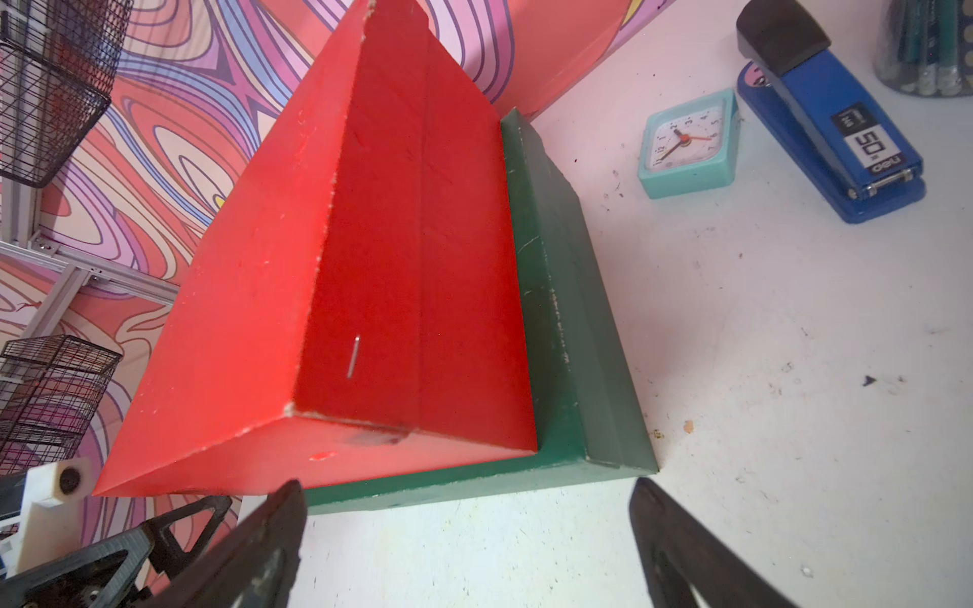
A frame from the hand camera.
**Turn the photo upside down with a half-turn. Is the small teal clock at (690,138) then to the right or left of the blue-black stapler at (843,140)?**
right

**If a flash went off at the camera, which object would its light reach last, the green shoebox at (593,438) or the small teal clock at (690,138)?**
the small teal clock

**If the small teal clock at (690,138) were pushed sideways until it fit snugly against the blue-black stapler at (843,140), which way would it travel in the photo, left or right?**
right

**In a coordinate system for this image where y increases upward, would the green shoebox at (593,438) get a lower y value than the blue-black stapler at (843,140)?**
yes

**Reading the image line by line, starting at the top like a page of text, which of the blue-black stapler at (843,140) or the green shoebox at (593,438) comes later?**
the green shoebox

